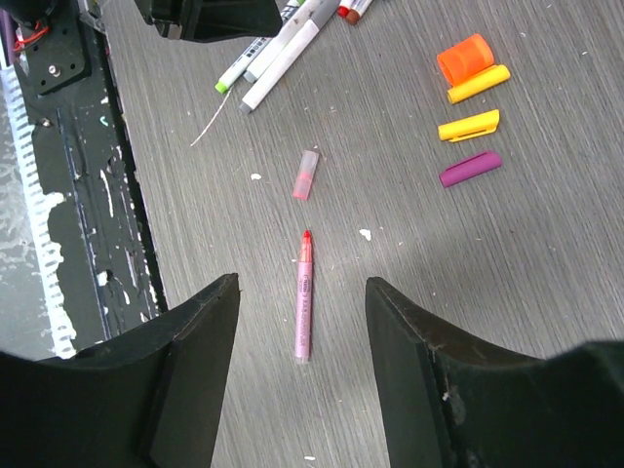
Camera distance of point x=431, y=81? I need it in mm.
292
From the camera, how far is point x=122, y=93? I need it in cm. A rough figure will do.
37
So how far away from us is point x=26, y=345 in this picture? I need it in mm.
388
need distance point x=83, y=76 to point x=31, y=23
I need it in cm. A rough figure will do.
8
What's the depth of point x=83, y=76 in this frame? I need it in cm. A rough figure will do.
38
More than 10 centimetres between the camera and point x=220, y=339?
yep
